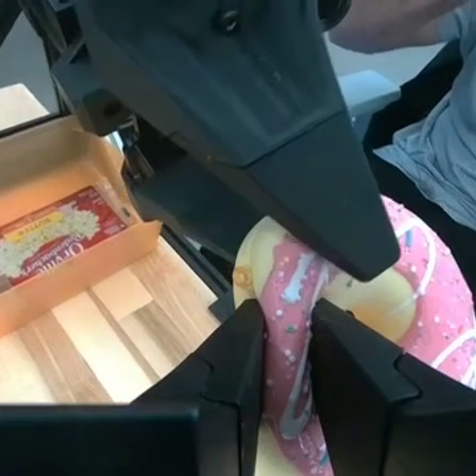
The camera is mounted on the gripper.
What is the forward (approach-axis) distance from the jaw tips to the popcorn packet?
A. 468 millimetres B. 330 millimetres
B
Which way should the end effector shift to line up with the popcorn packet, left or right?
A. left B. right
A
